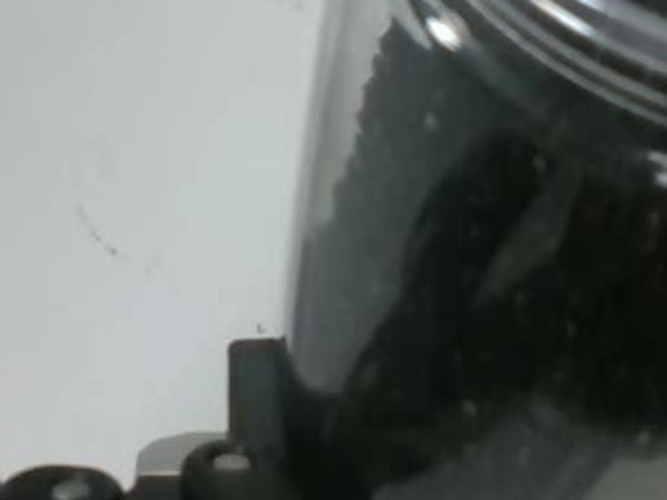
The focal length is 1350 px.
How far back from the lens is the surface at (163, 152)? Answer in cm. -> 50.7 cm
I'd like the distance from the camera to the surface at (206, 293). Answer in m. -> 0.485 m
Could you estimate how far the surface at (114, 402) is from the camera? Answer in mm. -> 506 mm
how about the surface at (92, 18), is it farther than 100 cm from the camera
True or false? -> false
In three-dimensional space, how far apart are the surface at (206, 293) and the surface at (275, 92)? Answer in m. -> 0.076 m
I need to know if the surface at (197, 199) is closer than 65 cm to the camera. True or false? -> true
